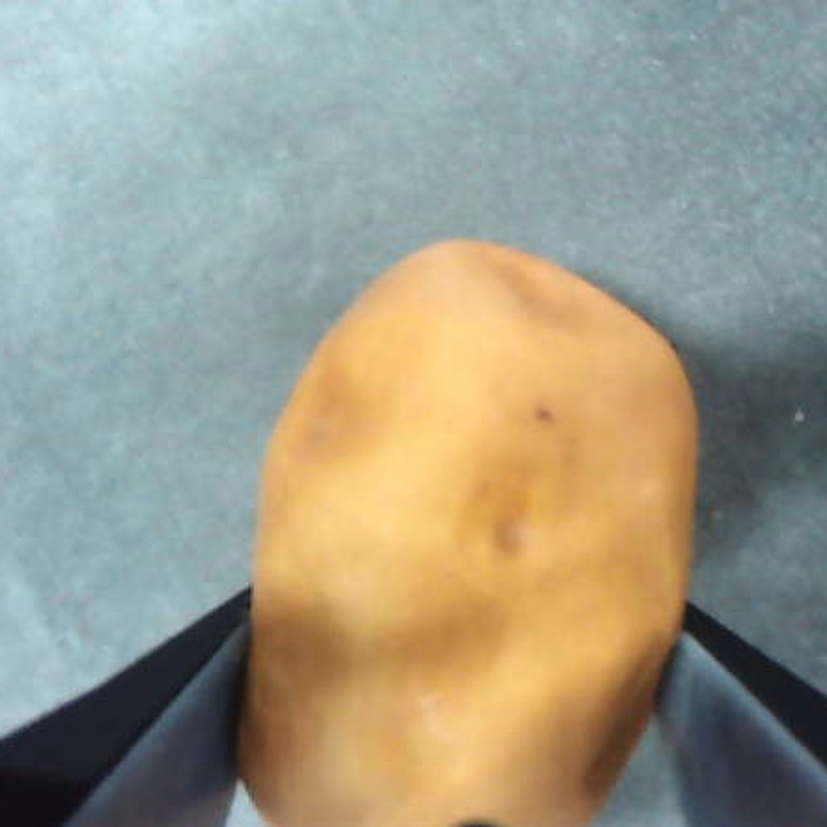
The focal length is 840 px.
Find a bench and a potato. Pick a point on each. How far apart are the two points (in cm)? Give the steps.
Bench: at (79, 224), depth: about 16.4 cm
Potato: at (471, 559), depth: about 9.2 cm
Offset in the image plane: about 9.4 cm
Depth offset = 16.4 - 9.2 = 7.2 cm
Total distance = sqrt(offset in the image plane^2 + depth offset^2) = sqrt(9.4^2 + 7.2^2) = 11.8 cm
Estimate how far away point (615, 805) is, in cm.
14.5
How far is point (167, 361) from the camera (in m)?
0.16
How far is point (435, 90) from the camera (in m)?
0.15
